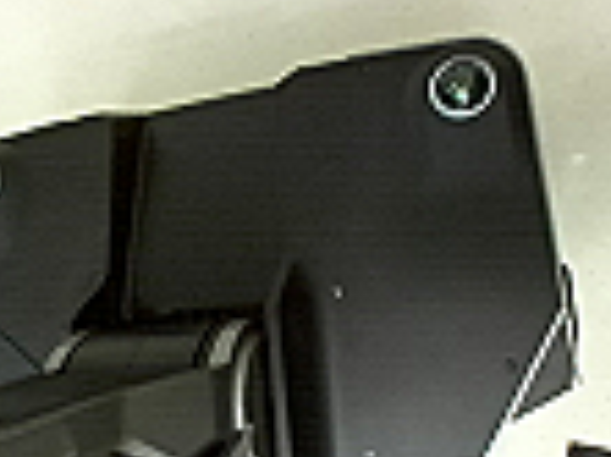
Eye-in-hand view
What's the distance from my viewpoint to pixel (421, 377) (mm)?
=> about 395 mm
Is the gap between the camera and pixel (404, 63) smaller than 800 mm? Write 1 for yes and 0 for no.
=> 1
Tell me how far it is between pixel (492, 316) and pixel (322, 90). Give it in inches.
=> about 10 in
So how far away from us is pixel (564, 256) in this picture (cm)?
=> about 63 cm
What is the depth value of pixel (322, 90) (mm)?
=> about 455 mm
